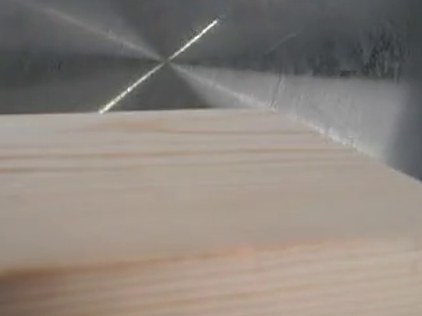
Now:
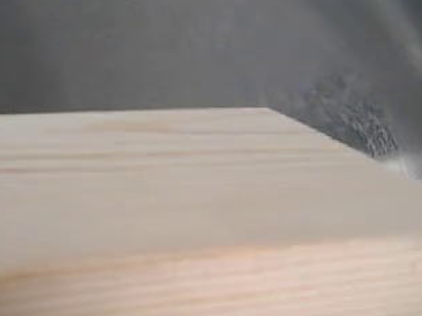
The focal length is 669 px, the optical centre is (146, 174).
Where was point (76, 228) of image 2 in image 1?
moved
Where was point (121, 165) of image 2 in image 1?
moved
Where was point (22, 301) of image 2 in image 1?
moved
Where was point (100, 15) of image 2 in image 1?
out of view
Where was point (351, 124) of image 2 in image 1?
out of view
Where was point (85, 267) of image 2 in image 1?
moved
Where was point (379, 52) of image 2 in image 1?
out of view
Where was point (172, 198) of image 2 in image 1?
moved
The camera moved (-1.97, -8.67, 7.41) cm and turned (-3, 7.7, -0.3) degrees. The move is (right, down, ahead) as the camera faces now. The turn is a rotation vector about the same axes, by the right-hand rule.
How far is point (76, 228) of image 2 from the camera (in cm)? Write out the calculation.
In image 1: it moved, so can't triangulate
Depth by eye ≈ 7.2 cm
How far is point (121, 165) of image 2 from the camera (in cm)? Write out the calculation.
In image 1: it moved, so can't triangulate
Depth by eye ≈ 9.3 cm
